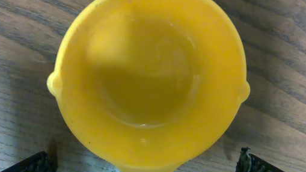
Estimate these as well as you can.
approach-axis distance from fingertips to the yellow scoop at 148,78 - 1.7 centimetres
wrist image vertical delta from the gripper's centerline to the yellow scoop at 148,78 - Up: 3.9 centimetres
